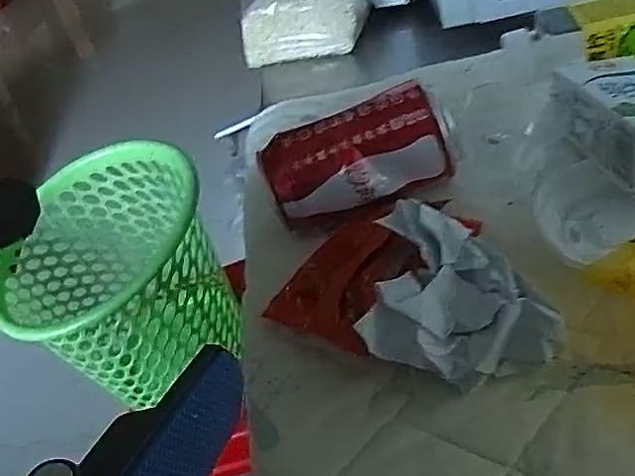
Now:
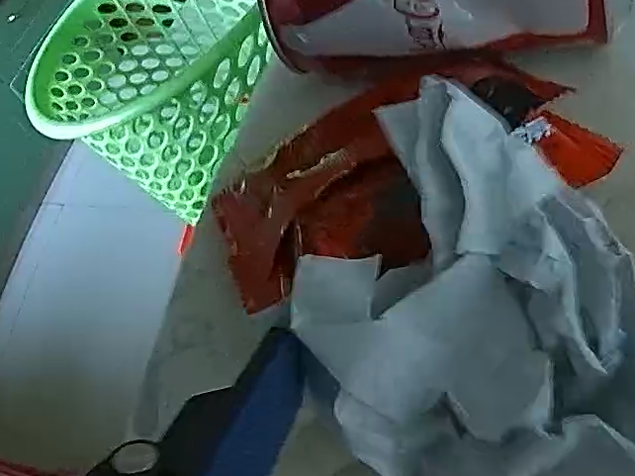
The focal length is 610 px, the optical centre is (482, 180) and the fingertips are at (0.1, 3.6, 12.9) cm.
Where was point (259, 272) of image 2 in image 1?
[330, 323]
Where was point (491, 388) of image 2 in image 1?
[475, 311]
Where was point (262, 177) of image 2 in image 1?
[299, 282]
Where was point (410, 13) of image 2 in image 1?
[356, 182]
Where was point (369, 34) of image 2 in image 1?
[335, 198]
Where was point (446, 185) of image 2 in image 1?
[427, 240]
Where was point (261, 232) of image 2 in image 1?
[321, 305]
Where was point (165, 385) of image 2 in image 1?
[275, 418]
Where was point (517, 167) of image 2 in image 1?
[452, 227]
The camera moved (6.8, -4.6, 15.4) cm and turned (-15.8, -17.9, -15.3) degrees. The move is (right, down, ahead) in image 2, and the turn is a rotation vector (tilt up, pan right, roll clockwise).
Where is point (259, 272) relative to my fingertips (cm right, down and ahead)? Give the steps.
In image 1: (330, 323)
Lens distortion: significant, but it mostly cancels in the depth
Without the rotation = (330, 323) rotated by (15.8, 17.9, 15.3) degrees = (515, 133)
Disparity in x = 515 - 259 = 256 px
Pixels from centre = 515 - 482 = 33 px
Depth = (focal length * move right - pixels from centre * move ahead) / disparity = (610 * 6.8 - 33 * 15.4) / 256 = (4148 - 508.2) / 256 = 3639.8 / 256 = 14.2 cm
Right of the camera: about -5.5 cm
Down from the camera: about 2.3 cm
Offset = (right, down, depth) - fingertips = (-5.5, 2.3, 14.2) - (0.1, 3.6, 12.9) = (-5.6, -1.3, 1.3) cm
Between the fingers? no
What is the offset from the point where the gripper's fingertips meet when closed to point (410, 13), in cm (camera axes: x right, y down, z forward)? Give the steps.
In image 1: (356, 182)
Lens distortion: small
Without the rotation = (356, 182) rotated by (15.8, 17.9, 15.3) degrees = (574, 2)
Disparity in x = 574 - 410 = 164 px
Pixels from centre = 574 - 482 = 92 px
Depth = (focal length * move right - pixels from centre * move ahead) / disparity = (610 * 6.8 - 92 * 15.4) / 164 = (4148 - 1416.8) / 164 = 2731.2 / 164 = 16.7 cm
Right of the camera: about -2.0 cm
Down from the camera: about -4.7 cm
Offset = (right, down, depth) - fingertips = (-2.0, -4.7, 16.7) - (0.1, 3.6, 12.9) = (-2.1, -8.3, 3.8) cm
Between the fingers? no
